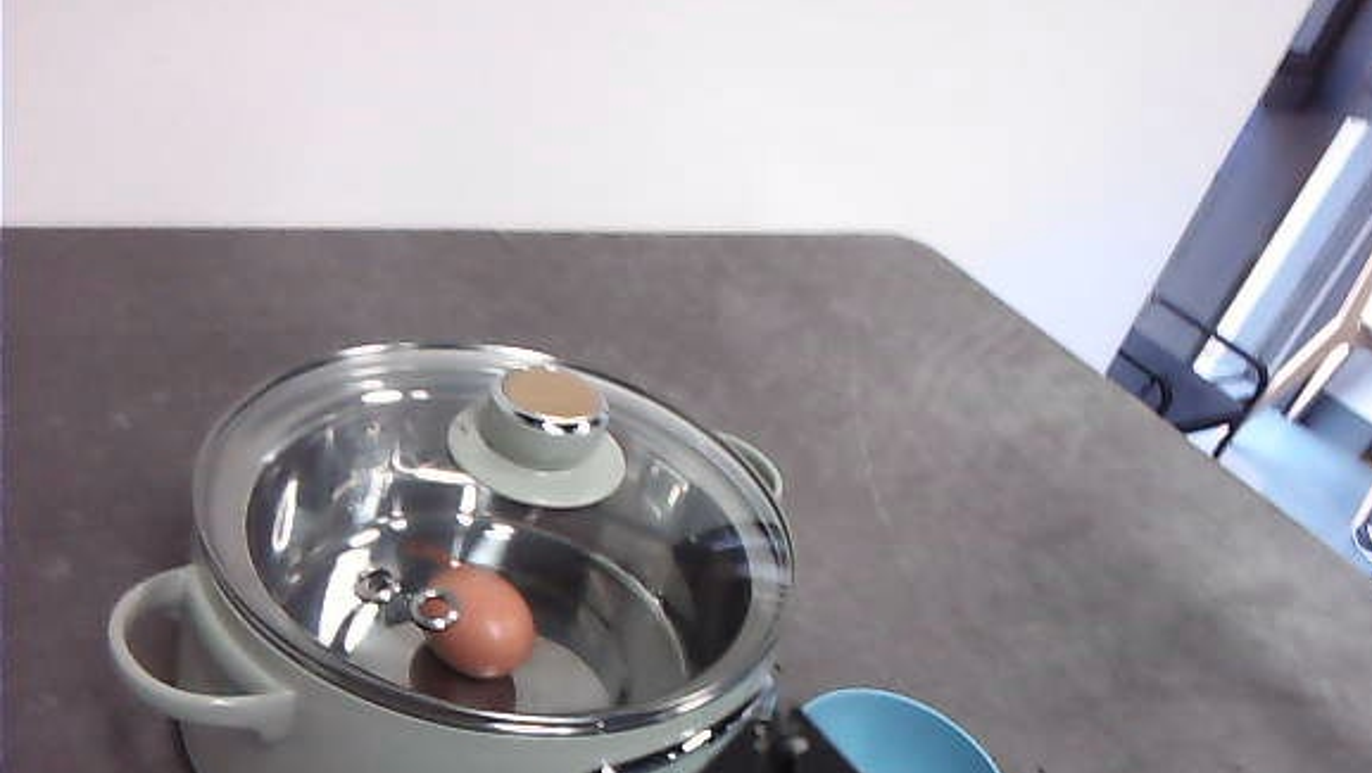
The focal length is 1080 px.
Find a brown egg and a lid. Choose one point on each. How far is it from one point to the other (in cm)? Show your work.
Brown egg: at (488, 643), depth ≈ 45.5 cm
Lid: at (393, 479), depth ≈ 49.6 cm
Offset across the image ≈ 8.9 cm
Depth offset = 49.6 - 45.5 = 4.1 cm
Straight-line distance = sqrt(offset across the image^2 + depth offset^2) = sqrt(8.9^2 + 4.1^2) = 9.8 cm
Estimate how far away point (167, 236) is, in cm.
77.2
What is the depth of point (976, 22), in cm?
110.9
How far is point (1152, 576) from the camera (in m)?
0.832
